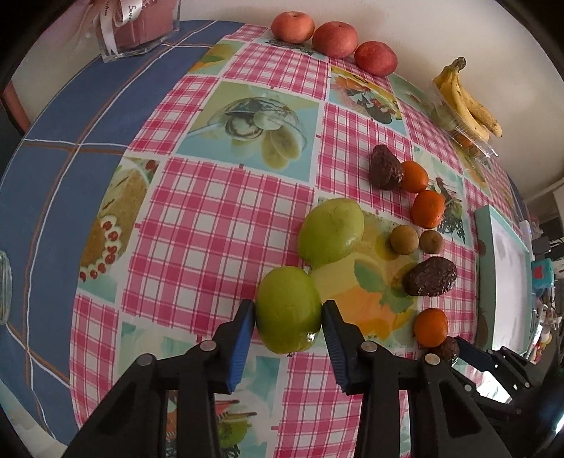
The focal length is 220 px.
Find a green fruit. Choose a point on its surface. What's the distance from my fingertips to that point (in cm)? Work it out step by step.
Where the fingertips would meet: at (285, 304), depth ≈ 13.1 cm
Green fruit: at (288, 314), depth ≈ 10.1 cm
Forward = object depth - fingertip depth = 10.1 - 13.1 = -3.0 cm
Right of the fingertips ≈ 0.2 cm
Down from the fingertips ≈ -0.3 cm
Straight-line distance = √(forward² + right² + down²) = √((-3.0)² + 0.2² + (-0.3)²) = 3.0 cm
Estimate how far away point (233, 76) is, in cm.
18.1
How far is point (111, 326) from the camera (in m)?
0.106
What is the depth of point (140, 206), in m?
0.131
